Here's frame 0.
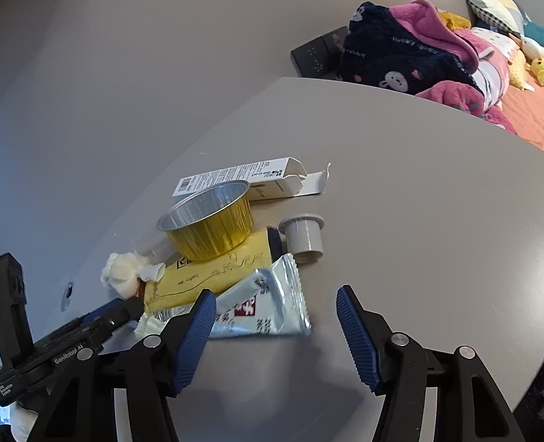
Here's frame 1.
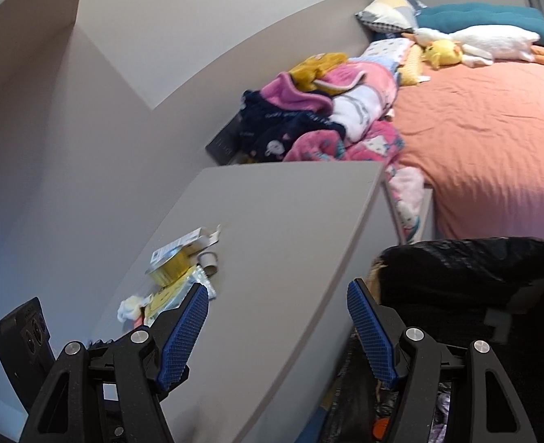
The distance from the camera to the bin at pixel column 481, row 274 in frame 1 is 0.251m.
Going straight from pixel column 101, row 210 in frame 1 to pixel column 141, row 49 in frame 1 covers 0.422m.
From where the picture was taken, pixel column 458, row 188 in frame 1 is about 0.542m away.
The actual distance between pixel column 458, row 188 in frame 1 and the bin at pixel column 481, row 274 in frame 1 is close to 0.399m.
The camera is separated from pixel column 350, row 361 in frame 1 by 0.266m.
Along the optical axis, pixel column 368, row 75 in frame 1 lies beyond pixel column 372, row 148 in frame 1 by 0.092m.
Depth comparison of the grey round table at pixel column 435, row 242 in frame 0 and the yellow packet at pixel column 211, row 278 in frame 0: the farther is the yellow packet.
